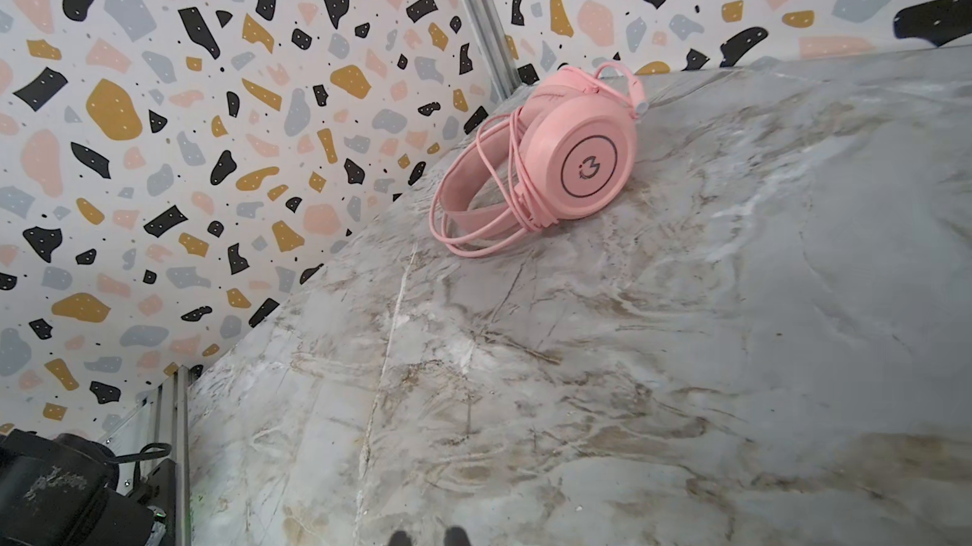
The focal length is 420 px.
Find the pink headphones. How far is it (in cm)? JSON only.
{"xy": [563, 140], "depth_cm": 34.3}
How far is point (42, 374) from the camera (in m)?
0.588
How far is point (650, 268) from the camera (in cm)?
32.3
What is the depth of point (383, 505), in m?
0.305
